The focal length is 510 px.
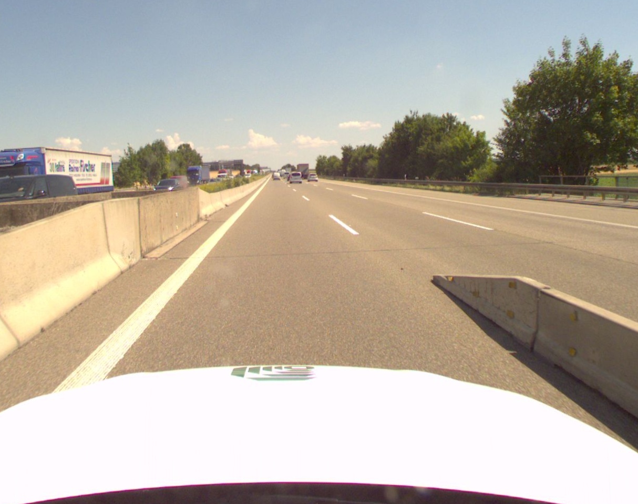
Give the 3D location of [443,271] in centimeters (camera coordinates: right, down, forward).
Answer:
(188, 25, 834)

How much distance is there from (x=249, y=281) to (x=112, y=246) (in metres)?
2.42

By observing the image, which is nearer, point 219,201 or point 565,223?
point 565,223

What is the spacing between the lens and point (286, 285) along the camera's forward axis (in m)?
7.29

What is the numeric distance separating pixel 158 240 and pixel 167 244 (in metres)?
0.43

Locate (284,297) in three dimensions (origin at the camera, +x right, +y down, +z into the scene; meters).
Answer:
(-0.47, 0.54, 6.54)

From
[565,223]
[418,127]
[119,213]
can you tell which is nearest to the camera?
[119,213]

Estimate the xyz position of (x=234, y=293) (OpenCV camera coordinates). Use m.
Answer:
(-1.13, 0.52, 6.72)

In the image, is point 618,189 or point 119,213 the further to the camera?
point 618,189

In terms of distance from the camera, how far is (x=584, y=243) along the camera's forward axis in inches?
450

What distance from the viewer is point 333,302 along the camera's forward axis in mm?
6336

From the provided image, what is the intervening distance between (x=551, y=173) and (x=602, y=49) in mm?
8154

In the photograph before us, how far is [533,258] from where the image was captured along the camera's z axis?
9471mm

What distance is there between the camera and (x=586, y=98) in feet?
99.7

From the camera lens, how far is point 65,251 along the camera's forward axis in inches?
239

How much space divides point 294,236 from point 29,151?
83.4ft

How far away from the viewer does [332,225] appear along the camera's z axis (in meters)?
15.4

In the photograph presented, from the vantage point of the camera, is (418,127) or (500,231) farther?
(418,127)

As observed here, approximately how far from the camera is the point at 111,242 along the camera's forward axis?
7964 millimetres

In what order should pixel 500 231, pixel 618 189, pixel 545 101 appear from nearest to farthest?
pixel 500 231
pixel 618 189
pixel 545 101

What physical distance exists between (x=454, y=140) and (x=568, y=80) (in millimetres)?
19081

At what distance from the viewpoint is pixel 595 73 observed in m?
29.4

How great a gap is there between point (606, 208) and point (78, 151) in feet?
107
